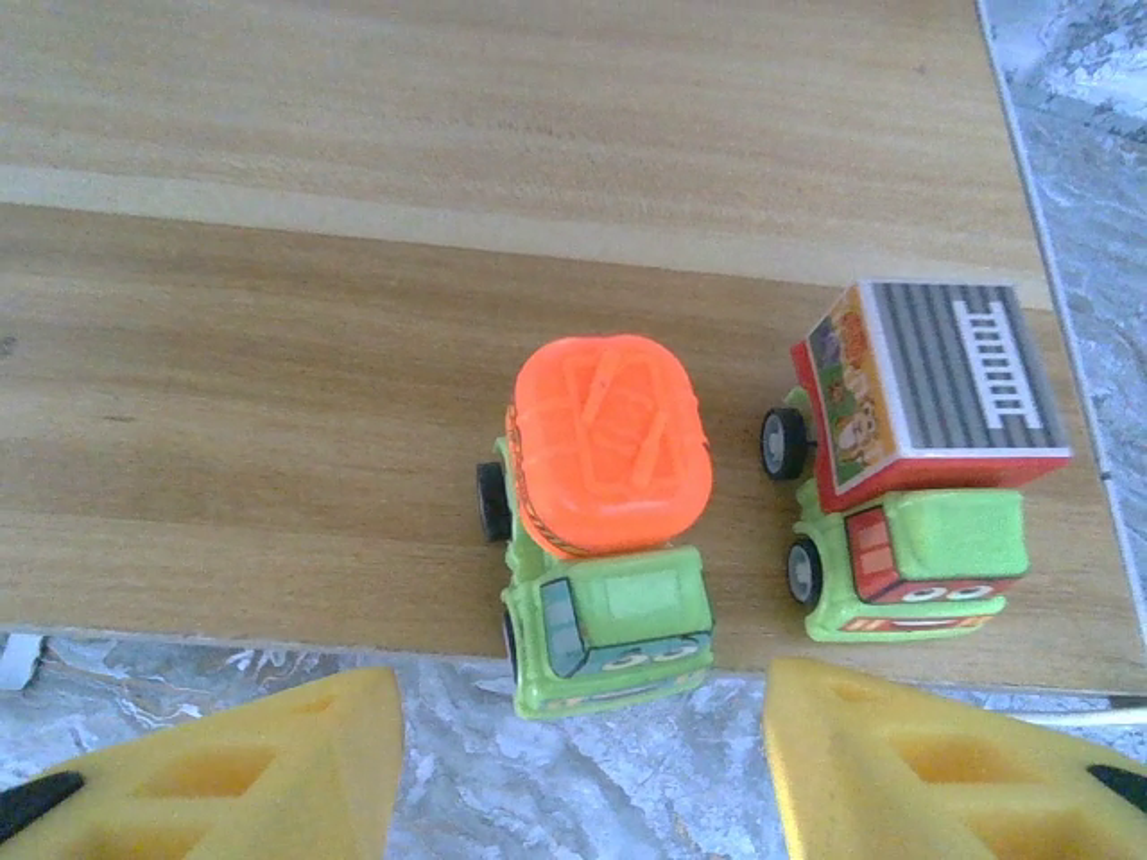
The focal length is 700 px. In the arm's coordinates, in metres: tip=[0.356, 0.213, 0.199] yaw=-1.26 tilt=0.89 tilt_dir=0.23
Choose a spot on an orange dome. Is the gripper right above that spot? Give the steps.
Orange dome: pixel (606, 520)
Where the gripper would land: (583, 695)
Offset right in the picture ≈ 0.002 m
Offset up in the picture ≈ 0.019 m
Picture right, in the arm's axes = (cos(yaw), sin(yaw)) = (cos(-1.26), sin(-1.26)) = (0.306, -0.952)
Picture up, in the arm's axes = (-sin(yaw), cos(yaw)) = (0.952, 0.306)
Move = offset right * picture right + offset up * picture up = 0.002 * (0.306, -0.952) + 0.019 * (0.952, 0.306) = (0.019, 0.004) m
New position = tip + move = (0.356, 0.213) + (0.019, 0.004) = (0.375, 0.217) m
Distance to move = sqrt(0.019^2 + 0.004^2) = 0.019 m
Lined up (within 0.02 m)? 0.019 < 0.02, so yes
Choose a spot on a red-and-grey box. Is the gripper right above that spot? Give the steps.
Red-and-grey box: pixel (923, 464)
Where the gripper would land: (583, 695)
Offset right in the picture ≈ 0.044 m
Offset up in the picture ≈ 0.027 m
Picture right, in the arm's axes = (cos(yaw), sin(yaw)) = (cos(-1.26), sin(-1.26)) = (0.306, -0.952)
Picture up, in the arm's axes = (-sin(yaw), cos(yaw)) = (0.952, 0.306)
Move = offset right * picture right + offset up * picture up = 0.044 * (0.306, -0.952) + 0.027 * (0.952, 0.306) = (0.039, -0.034) m
New position = tip + move = (0.356, 0.213) + (0.039, -0.034) = (0.395, 0.179) m
Distance to move = sqrt(0.039^2 + (-0.034)^2) = 0.052 m
Lined up (within 0.02 m)? 0.052 >= 0.02, so no
